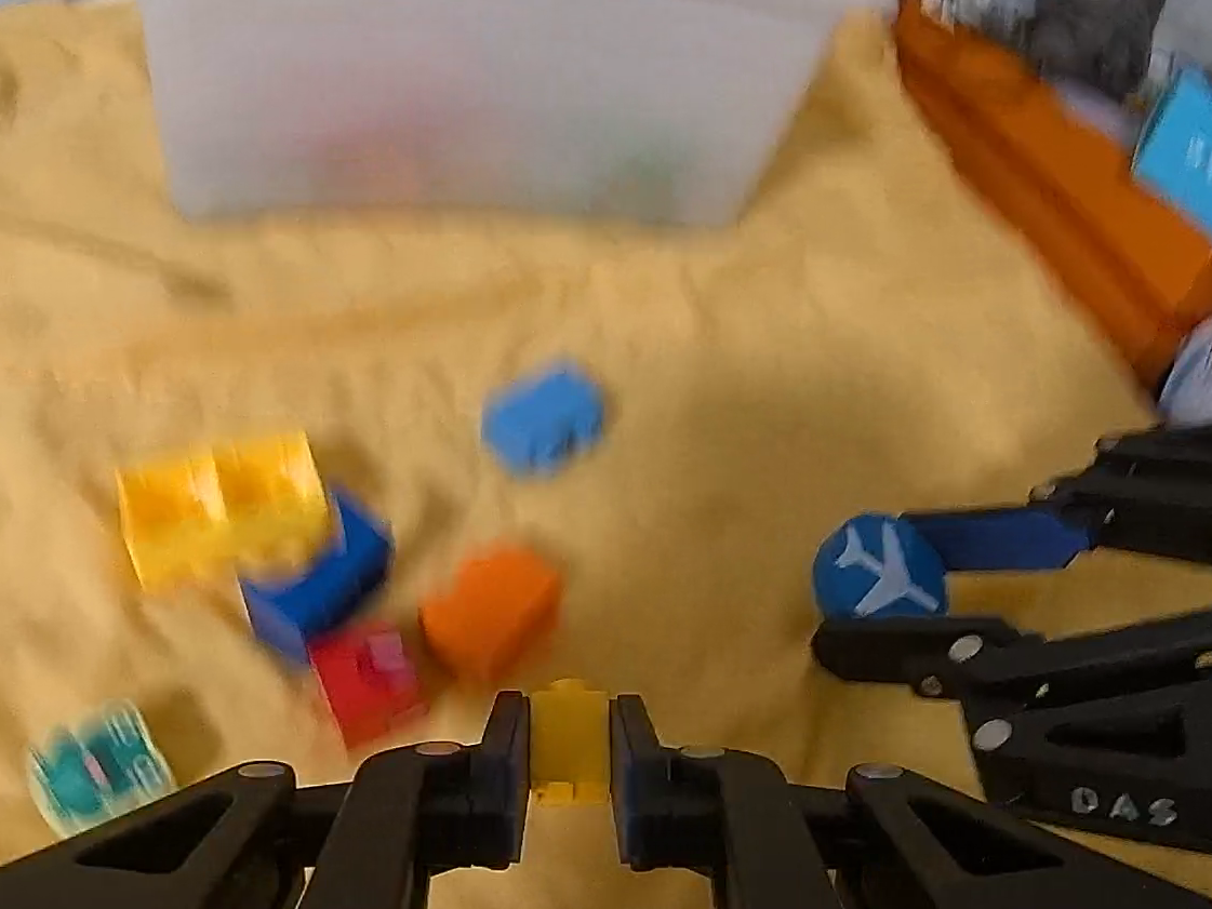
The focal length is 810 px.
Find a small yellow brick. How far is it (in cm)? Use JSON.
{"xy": [565, 736], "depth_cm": 13.6}
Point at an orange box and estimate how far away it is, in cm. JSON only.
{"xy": [1055, 174], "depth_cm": 34.7}
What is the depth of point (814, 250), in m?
0.317
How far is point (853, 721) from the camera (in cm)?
18.9
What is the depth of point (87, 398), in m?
0.196
